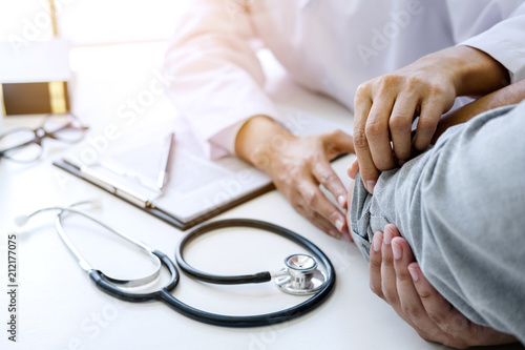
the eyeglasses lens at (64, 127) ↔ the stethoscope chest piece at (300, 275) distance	19.4 in.
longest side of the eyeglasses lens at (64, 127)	2.3 in.
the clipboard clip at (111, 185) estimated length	4.7 in.
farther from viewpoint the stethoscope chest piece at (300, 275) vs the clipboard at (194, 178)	The clipboard.
